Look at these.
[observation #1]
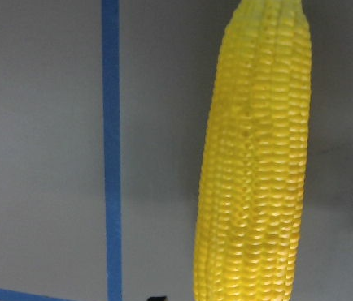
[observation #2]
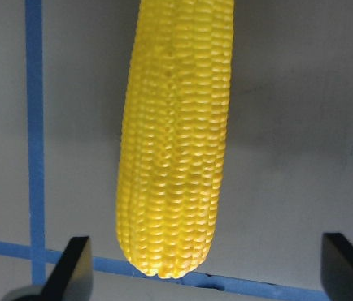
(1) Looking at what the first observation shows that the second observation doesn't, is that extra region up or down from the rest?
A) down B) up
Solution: B)
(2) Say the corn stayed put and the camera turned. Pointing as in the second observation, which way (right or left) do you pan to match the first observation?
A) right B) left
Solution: B)
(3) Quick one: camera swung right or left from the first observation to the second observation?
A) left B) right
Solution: B)
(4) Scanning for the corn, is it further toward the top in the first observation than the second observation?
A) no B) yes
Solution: A)
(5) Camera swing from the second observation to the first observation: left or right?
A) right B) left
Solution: B)
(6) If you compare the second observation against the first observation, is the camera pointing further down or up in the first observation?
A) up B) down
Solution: A)
